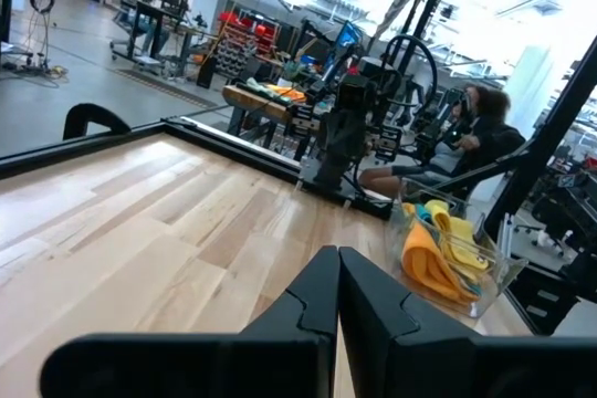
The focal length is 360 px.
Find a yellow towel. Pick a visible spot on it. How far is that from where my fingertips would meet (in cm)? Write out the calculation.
Where the fingertips would meet: pixel (343, 264), depth ≈ 11.0 cm
Yellow towel: pixel (425, 265), depth ≈ 52.8 cm
Forward = object depth − fingertip depth = 52.8 − 11.0 = 41.8 cm
Right of the fingertips ≈ 15.9 cm
Down from the fingertips ≈ 7.5 cm
Straight-line distance = √(forward² + right² + down²) = √(41.8² + 15.9² + 7.5²) = 45.3 cm
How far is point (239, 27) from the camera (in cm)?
485.6
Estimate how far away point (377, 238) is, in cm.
66.5
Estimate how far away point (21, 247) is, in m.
0.326
